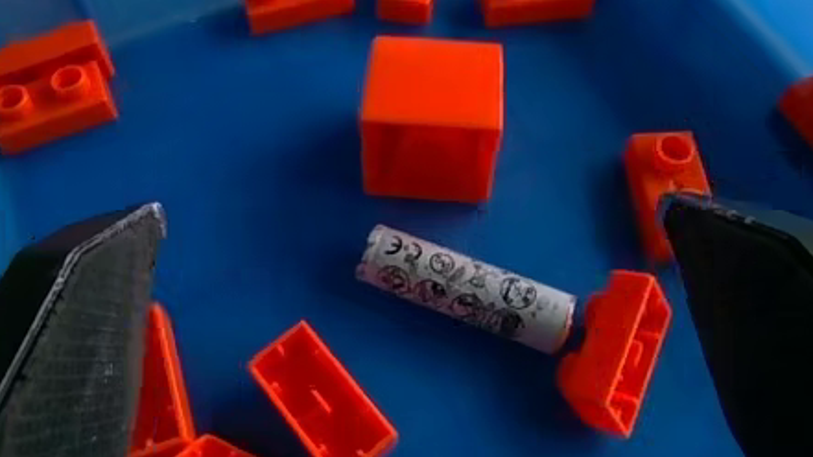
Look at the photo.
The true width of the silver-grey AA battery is 0.013 m.
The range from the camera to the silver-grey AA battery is 0.162 m.
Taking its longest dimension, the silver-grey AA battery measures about 0.047 m.
